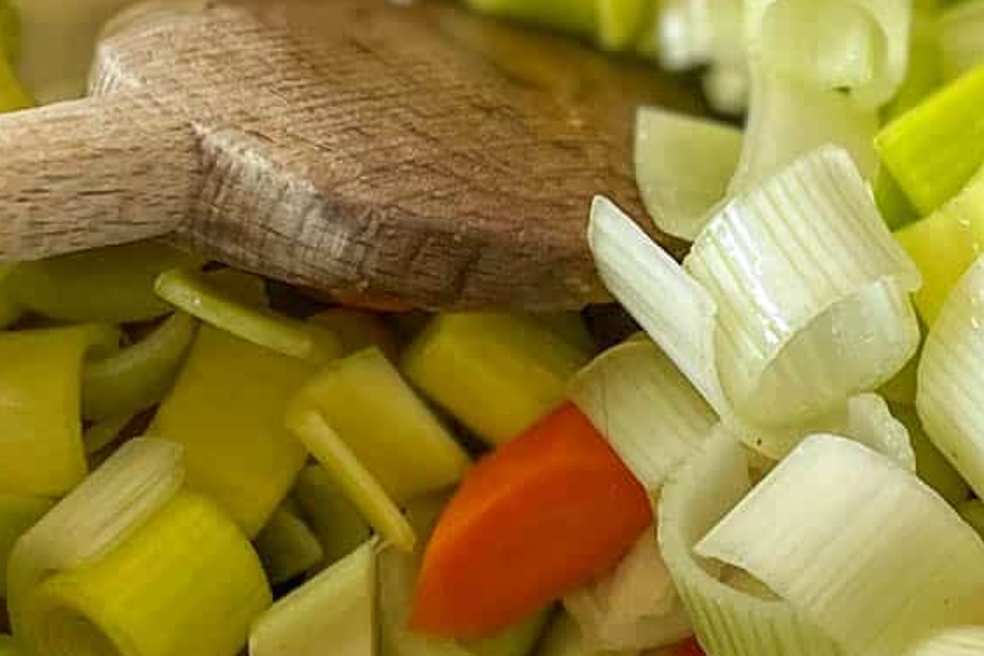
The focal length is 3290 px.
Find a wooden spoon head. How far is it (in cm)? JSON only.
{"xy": [387, 139], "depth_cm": 34.1}
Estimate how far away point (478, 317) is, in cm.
35.3
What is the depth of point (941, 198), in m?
0.349
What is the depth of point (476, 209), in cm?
33.9
